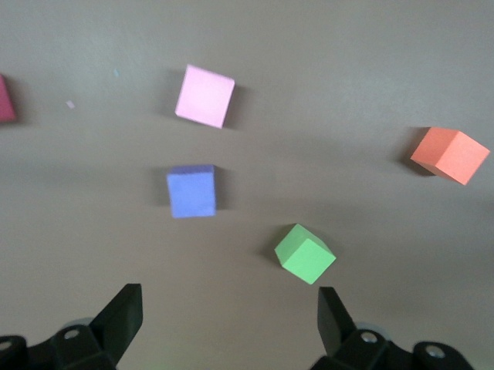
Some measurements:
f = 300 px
Input: Trimming the image upward from its lower edge, which of the green block seen at (302, 253) or the orange cube seen at (446, 152) is the first to be trimmed off?
Output: the green block
Input: Would pushing the green block seen at (302, 253) toward the gripper mean moving it leftward in the camera's view?
Output: yes
Input: If the photo were cut along a vertical line running between the orange cube seen at (446, 152) and the light-blue cube seen at (191, 183), which piece would hold the light-blue cube seen at (191, 183), the right or left one?
Output: left
Input: If the robot must leave behind whichever item appears nearer the top of the photo, which of the orange cube seen at (446, 152) or the green block seen at (302, 253) does it take?
Output: the green block
Input: Drag the orange cube seen at (446, 152) horizontally toward the nearest side edge of the frame. Which of its sides is at the front, right or left?
Output: right
